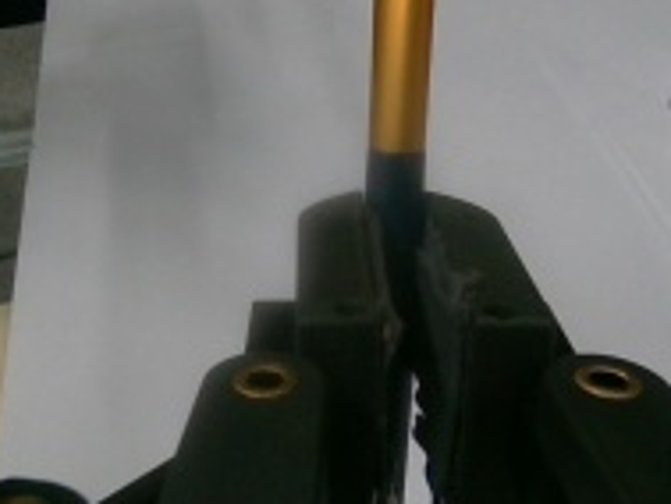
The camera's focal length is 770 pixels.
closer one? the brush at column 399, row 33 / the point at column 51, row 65 the brush at column 399, row 33
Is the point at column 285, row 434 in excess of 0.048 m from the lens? yes
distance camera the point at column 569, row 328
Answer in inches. 11.2 in
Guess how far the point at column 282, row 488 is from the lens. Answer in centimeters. 6.1 cm
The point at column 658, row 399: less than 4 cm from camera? no
